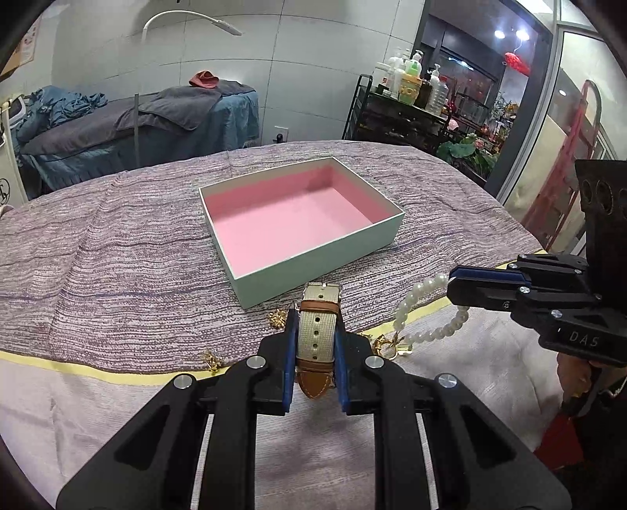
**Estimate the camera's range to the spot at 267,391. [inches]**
About 2.7 in.

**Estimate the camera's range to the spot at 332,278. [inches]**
About 9.8 in.

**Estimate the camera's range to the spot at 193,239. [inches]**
About 10.6 in.

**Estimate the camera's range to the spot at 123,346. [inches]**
About 6.1 in.

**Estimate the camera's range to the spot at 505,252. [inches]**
About 12.5 in.

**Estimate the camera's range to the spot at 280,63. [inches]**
About 39.8 in.

